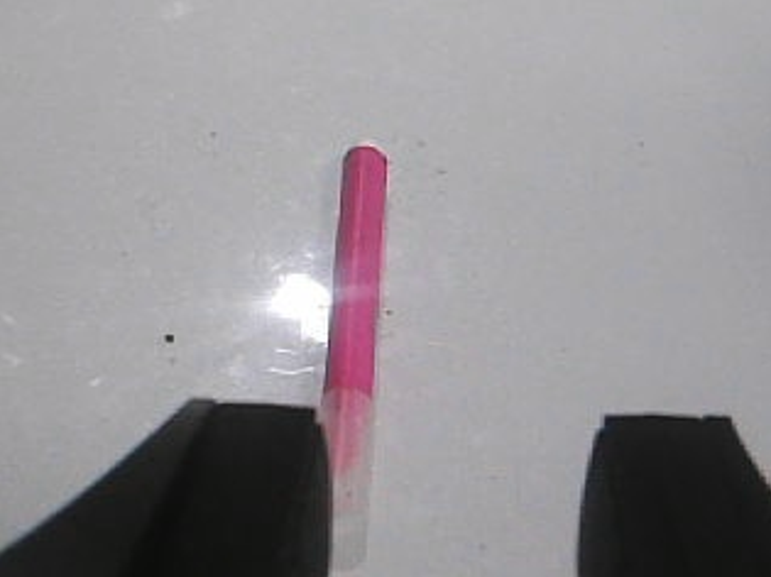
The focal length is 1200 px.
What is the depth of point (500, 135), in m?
0.436
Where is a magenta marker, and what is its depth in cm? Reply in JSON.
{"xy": [361, 218], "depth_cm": 39.5}
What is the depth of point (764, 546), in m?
0.094
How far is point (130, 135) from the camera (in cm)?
42.4
